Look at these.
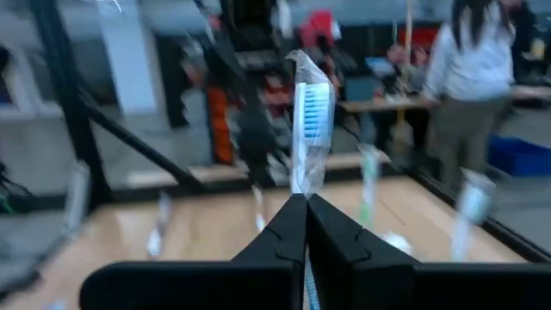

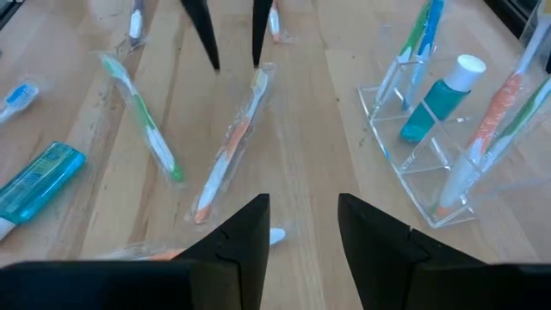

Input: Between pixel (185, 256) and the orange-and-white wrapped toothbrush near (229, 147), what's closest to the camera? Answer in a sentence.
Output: Pixel (185, 256) is closest.
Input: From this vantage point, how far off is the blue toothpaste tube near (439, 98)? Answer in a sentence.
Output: It's 24 centimeters away.
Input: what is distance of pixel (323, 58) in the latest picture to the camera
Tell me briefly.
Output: 36 centimeters or so.
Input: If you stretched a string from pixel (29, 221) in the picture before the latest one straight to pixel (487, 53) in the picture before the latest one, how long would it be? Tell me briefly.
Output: Around 212 centimeters, point to point.
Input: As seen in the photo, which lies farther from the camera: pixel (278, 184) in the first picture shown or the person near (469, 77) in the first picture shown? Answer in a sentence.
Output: My answer is the person near (469, 77) in the first picture shown.
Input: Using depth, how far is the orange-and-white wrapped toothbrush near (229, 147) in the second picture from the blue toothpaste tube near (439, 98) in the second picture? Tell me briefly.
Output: About 20 centimeters, straight-line.
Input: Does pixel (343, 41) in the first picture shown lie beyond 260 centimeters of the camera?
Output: yes
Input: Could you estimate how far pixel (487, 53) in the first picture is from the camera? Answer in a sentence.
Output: Its depth is about 158 centimeters.
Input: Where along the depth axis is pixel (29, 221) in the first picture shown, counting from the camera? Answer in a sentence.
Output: The camera is 58 centimeters from pixel (29, 221) in the first picture shown.
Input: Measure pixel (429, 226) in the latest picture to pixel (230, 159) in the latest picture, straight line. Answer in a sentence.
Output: The distance is about 19 centimeters.
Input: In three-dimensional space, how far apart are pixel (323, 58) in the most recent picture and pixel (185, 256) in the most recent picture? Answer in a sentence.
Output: I'd say 34 centimeters.
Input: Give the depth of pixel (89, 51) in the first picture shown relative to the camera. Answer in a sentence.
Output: The depth is 430 centimeters.
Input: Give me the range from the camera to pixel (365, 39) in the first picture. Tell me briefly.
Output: 468 centimeters from the camera.
